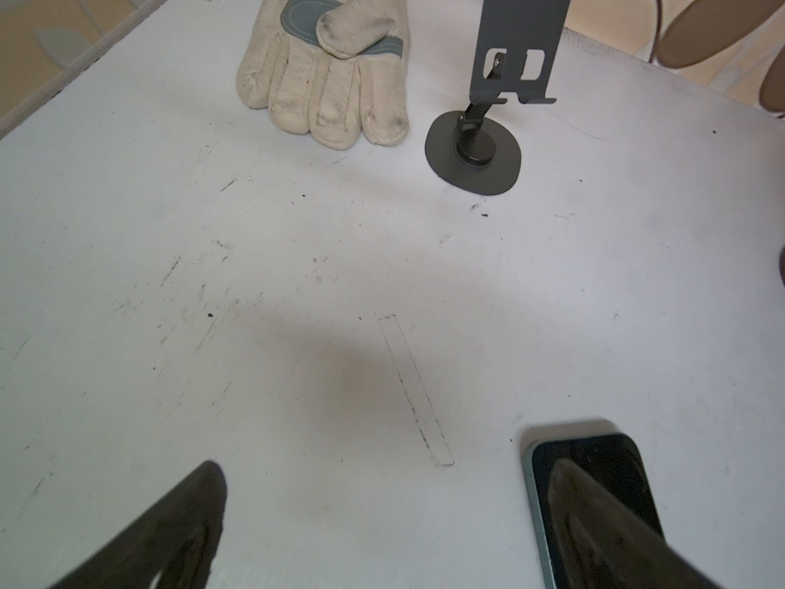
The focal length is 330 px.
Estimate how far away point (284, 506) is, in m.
0.169
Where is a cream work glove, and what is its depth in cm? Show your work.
Location: (323, 66)
Edges: (237, 74), (404, 74)
Size in pixels = 404 − 237 = 167 px
Real size ≈ 13.3 cm
Distance from the camera = focal length × real size / size in pixels = 330 × 13.3 / 167 = 26.3 cm
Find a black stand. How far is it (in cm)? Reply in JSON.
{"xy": [474, 156], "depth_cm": 26.8}
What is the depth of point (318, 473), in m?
0.176
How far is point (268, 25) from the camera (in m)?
0.282
